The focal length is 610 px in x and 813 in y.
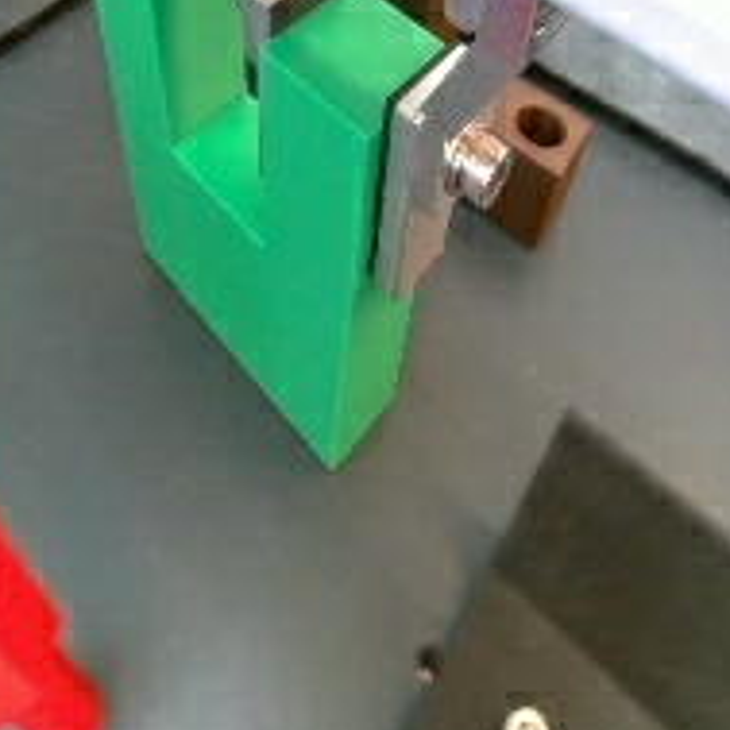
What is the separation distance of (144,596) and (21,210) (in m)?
0.13

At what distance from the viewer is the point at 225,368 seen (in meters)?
0.20

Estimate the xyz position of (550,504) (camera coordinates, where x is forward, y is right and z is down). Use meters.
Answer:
(0.169, 0.049, 0.028)

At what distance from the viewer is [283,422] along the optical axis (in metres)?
0.20

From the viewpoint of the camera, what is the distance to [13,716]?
0.360 ft

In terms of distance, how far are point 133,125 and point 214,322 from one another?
0.06 m

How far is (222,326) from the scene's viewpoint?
203 millimetres

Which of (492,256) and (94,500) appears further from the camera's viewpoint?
(492,256)

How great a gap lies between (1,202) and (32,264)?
3.1cm

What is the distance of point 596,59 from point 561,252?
0.271 feet

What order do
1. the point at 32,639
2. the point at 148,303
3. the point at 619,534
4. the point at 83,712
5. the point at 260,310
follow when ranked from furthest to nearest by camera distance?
the point at 148,303 → the point at 260,310 → the point at 619,534 → the point at 83,712 → the point at 32,639

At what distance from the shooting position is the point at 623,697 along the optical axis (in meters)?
0.17

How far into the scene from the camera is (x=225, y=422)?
0.639 ft

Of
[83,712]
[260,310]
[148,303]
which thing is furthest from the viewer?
[148,303]

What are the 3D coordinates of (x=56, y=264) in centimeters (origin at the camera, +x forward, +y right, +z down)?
(21.5, -11.6, -2.8)

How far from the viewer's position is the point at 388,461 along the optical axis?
195 mm

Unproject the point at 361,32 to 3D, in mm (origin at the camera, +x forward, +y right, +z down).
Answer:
(135, -1, -57)

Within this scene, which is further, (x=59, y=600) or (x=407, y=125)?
(x=59, y=600)

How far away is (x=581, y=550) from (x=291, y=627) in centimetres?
7.9

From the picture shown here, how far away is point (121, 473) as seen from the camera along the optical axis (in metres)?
0.18

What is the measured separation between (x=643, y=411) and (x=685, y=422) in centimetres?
1.4

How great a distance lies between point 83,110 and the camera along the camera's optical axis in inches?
9.99

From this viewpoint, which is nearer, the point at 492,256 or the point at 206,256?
the point at 206,256
